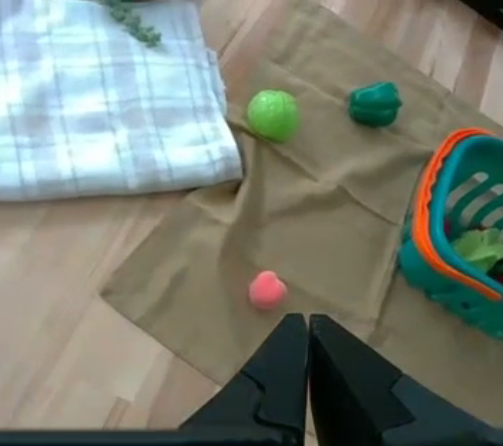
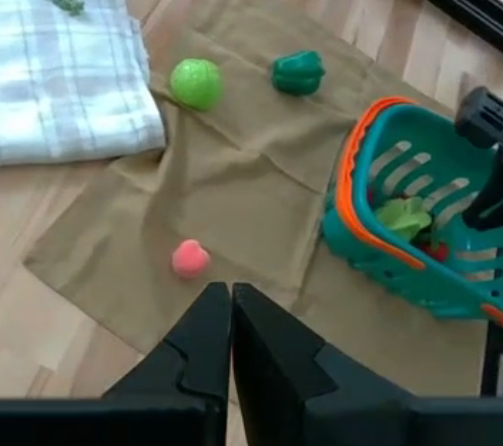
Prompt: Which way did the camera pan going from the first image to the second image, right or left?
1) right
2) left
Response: 1

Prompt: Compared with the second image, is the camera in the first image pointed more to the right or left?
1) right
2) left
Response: 2

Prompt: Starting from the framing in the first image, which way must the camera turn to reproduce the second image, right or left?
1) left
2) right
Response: 2

